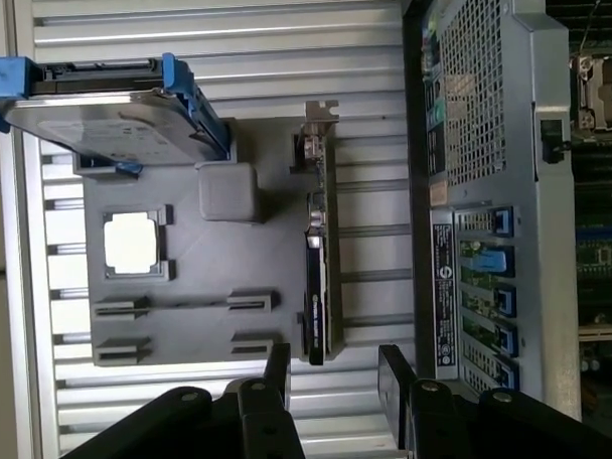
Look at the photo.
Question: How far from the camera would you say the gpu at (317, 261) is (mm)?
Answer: 268 millimetres

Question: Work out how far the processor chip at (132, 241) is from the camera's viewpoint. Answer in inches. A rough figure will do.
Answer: 13 inches

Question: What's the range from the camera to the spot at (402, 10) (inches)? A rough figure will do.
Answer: 13 inches

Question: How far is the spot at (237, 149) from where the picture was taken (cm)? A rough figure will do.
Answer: 31 centimetres

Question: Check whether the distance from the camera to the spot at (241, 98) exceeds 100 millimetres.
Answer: yes

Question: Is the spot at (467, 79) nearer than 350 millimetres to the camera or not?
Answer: yes

